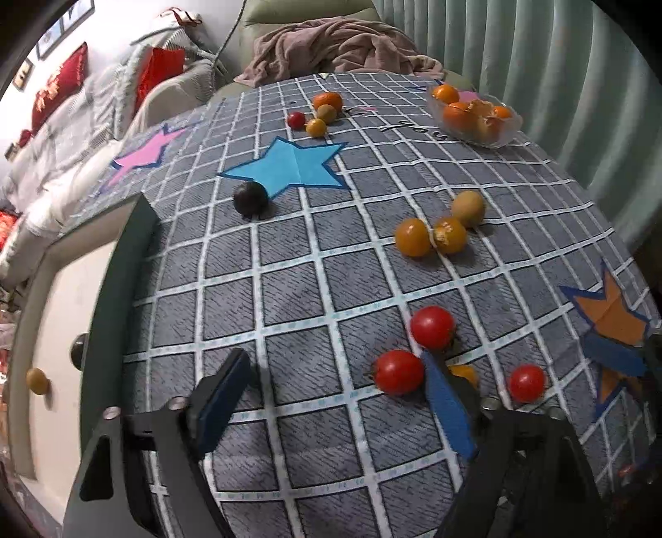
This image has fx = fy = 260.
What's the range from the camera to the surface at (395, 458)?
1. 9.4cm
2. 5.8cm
1
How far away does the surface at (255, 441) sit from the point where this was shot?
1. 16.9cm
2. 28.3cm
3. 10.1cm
3
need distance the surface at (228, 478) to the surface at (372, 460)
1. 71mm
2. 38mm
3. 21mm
1
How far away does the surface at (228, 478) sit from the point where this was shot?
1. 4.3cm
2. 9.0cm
2
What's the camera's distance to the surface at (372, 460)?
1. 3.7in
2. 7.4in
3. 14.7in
1
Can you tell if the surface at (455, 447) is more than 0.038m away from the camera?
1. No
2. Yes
2
